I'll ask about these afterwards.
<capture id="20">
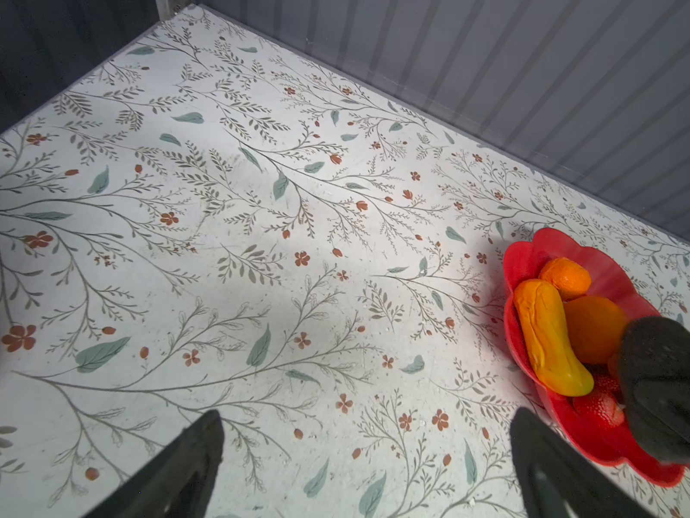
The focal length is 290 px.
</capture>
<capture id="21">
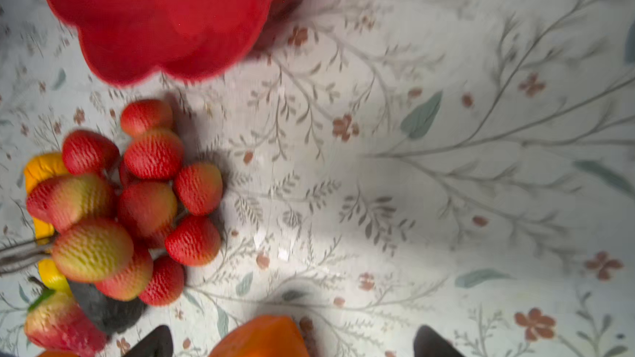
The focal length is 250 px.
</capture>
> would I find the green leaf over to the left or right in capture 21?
right
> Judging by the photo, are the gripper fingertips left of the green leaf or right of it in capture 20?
right
